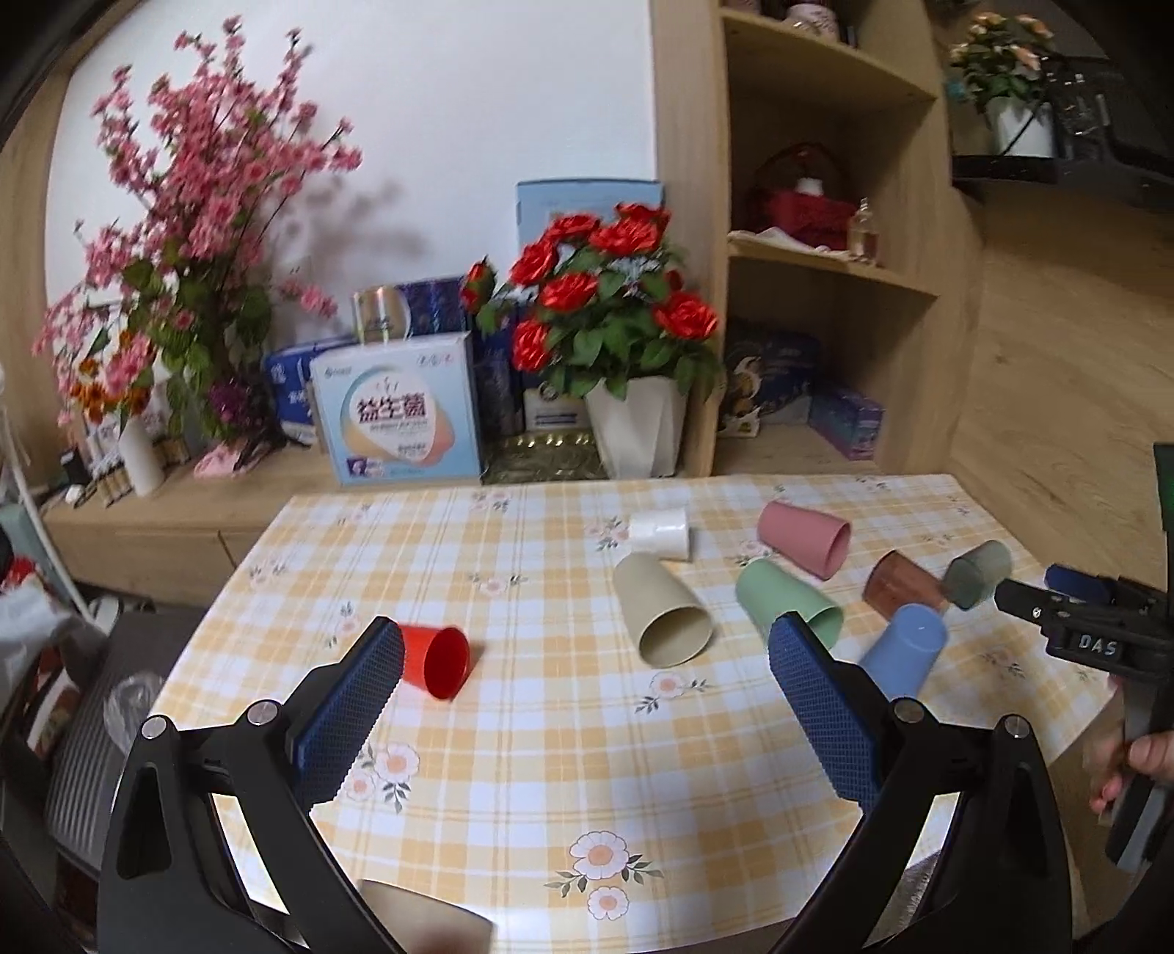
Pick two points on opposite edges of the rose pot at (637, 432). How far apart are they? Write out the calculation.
Actual size: about 13.3 cm
Edge pixels: (594, 432), (682, 424)
Size in pixels = sqrt((682 - 594)^2 + (432 - 424)^2) = 88 px
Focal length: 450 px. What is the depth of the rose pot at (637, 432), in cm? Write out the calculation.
Depth = focal length * actual size / size in pixels = 450 * 13.3 / 88 = 68.0 cm
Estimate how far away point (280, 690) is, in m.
0.328
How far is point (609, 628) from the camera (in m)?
0.423
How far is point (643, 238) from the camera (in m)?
0.447
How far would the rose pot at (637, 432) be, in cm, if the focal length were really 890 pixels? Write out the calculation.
Depth = focal length * actual size / size in pixels = 890 * 13.3 / 88 = 134.5 cm
